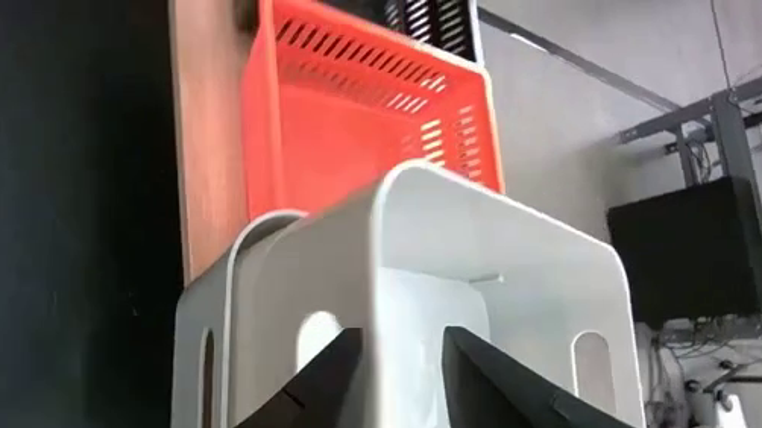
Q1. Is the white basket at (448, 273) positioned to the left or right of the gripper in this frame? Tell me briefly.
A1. Confirmed: right.

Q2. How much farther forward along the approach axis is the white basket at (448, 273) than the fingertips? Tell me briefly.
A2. Looks like 0.123 meters.

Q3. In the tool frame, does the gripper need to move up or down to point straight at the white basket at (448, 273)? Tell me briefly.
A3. It's down in the gripper's frame.

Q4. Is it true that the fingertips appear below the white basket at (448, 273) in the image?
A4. Yes.

